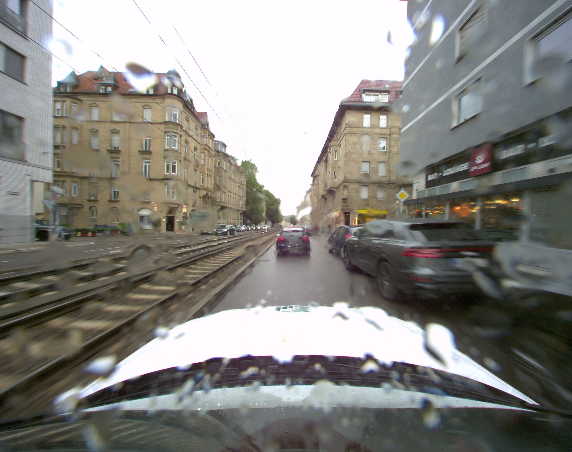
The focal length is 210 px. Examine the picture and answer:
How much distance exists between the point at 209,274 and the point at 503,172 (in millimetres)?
10059

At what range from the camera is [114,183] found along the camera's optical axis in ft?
95.5

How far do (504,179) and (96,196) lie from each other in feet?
131

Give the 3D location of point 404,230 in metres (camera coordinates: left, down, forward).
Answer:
(-2.23, 0.11, 4.15)

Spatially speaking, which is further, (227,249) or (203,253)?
(227,249)

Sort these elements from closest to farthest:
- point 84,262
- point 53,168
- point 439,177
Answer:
point 84,262
point 439,177
point 53,168

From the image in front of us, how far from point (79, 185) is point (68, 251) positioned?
82.9 ft

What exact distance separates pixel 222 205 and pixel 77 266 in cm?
4015

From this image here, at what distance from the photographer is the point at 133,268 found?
23.5 feet

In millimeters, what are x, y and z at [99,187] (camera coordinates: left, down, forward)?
(25855, -4966, 29017)

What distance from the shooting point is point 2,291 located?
4.73m

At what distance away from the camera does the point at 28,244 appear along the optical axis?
12.5m

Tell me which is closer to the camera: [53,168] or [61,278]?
[61,278]

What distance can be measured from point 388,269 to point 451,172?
26.0 feet

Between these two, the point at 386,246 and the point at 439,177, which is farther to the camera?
the point at 439,177

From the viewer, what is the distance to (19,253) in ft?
33.9

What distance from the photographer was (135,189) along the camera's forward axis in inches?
1141

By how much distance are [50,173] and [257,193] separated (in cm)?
6634

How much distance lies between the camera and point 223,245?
1467 centimetres

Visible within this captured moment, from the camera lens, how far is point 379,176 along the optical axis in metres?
28.6

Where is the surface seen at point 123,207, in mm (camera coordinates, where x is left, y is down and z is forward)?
(22649, -2329, 29053)

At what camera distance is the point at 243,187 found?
65.8 metres

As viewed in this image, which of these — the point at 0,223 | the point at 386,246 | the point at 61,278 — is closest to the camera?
the point at 386,246
